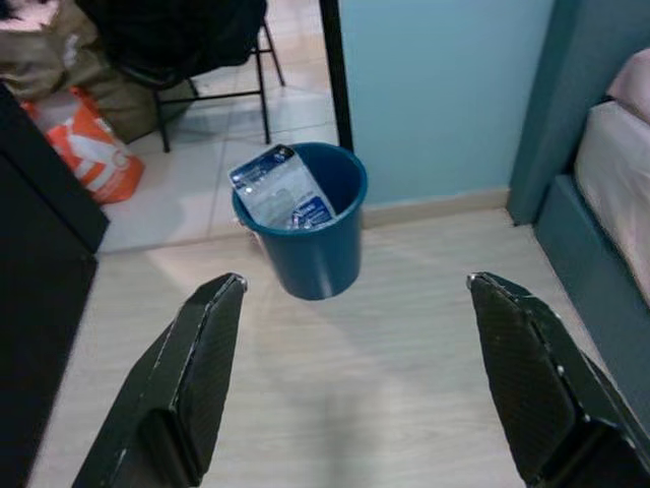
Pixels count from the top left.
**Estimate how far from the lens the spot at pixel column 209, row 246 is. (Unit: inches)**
45.4

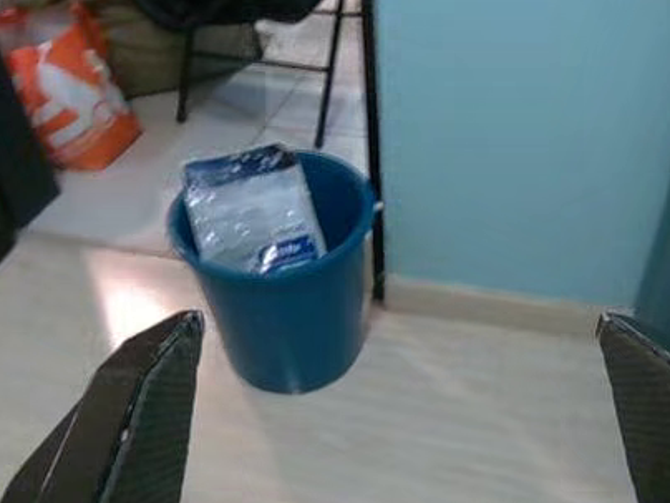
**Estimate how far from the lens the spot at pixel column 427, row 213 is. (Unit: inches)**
39.5

